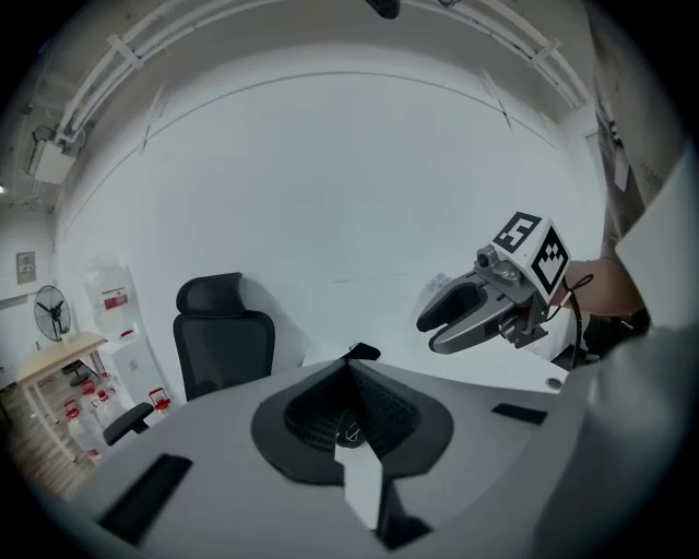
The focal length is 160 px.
is pixel (303, 286) closer than 100 centimeters to the camera Answer: Yep
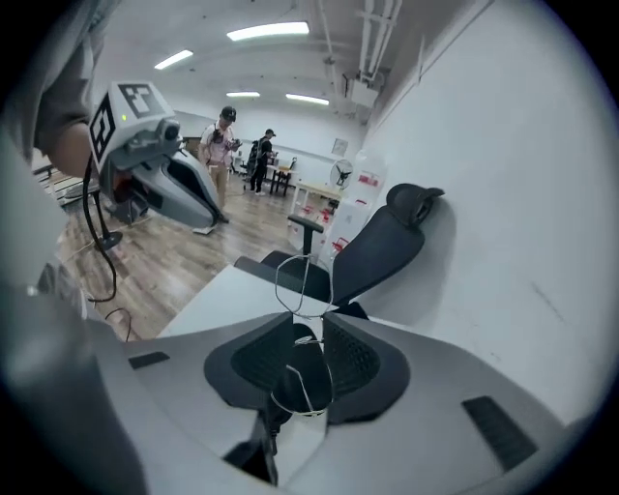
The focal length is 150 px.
is pixel (253, 209) closer than 200 centimeters to the camera Answer: Nope
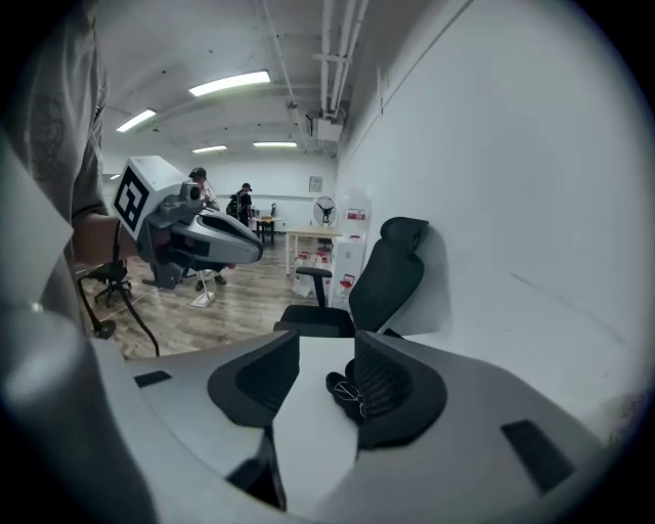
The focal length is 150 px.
is pixel (296, 165) closer than 200 centimeters to the camera Answer: Nope
